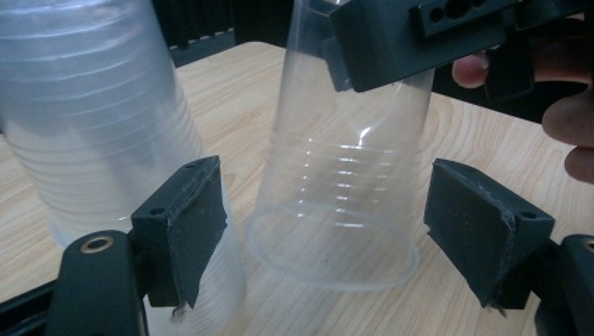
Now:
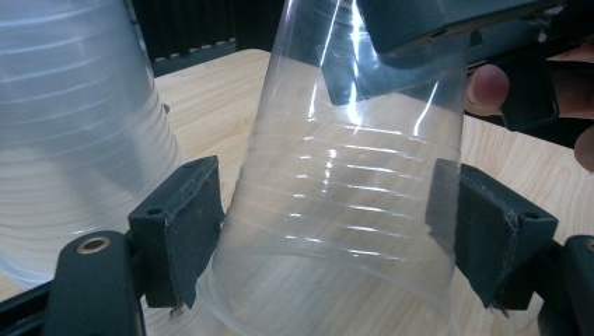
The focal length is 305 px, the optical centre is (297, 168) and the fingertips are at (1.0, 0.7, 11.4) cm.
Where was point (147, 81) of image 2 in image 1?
[173, 77]
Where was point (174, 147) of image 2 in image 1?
[196, 137]
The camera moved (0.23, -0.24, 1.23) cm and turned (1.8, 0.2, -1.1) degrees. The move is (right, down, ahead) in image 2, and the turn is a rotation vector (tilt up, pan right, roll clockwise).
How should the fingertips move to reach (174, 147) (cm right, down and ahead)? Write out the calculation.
Same point in image 1: (196, 137)
Lens distortion: small
Without the rotation = (196, 137) rotated by (-1.8, -0.2, 1.1) degrees = (196, 145)
Parallax in x = 196 - 174 = 22 px
Pixels from centre = 196 - 297 = -101 px
Depth = (focal length * move right - pixels from centre * move ahead) / parallax = (305 * 0.23 - (-101) * 1.23) / 22 = (70.15 - (-124.23)) / 22 = 194.38 / 22 = 8.8 cm
Right of the camera = (x - centre x) * depth / focal length = (174 - 297) * 8.8 / 305 = -3.5 cm
Down from the camera = (y - centre y) * depth / focal length = (147 - 168) * 8.8 / 305 = -0.6 cm
Offset = (right, down, depth) - fingertips = (-3.5, -0.6, 8.8) - (1.0, 0.7, 11.4) = (-4.5, -1.3, -2.6) cm
Between the fingers? no
